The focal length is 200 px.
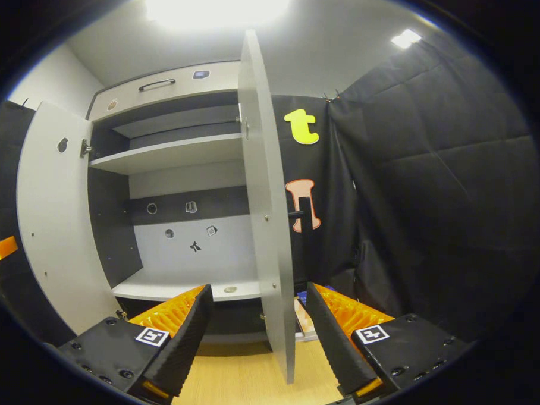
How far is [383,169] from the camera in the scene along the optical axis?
2.509 feet

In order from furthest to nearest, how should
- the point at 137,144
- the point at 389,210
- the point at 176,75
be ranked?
the point at 389,210 > the point at 137,144 > the point at 176,75

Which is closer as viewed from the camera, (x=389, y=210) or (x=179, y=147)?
(x=179, y=147)

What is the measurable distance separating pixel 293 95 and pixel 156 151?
1.06 meters

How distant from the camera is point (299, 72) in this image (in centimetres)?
111.7

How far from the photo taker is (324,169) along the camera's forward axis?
1.07 metres

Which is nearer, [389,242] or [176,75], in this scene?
[176,75]

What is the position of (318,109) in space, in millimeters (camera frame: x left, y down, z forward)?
(-332, -703, 1104)

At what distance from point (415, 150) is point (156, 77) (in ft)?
3.11

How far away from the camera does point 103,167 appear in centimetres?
36.6

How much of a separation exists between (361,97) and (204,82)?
842mm

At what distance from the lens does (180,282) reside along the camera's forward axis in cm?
51.5

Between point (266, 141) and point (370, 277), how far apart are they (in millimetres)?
1033

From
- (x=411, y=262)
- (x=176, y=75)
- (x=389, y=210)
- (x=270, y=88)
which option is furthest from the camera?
(x=270, y=88)

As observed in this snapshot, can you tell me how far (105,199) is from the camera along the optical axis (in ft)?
1.30

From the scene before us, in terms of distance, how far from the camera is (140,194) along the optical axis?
55.8 centimetres

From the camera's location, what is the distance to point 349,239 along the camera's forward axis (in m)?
1.01

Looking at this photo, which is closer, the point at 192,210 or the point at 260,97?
the point at 260,97

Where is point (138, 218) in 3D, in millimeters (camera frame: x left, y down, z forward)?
(462, 62, 554)

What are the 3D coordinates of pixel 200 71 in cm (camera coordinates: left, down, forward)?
(18.9, -42.5, 38.9)

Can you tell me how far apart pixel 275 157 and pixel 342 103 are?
112.9 cm

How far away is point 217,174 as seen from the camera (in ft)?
2.10

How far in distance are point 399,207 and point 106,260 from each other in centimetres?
109.4
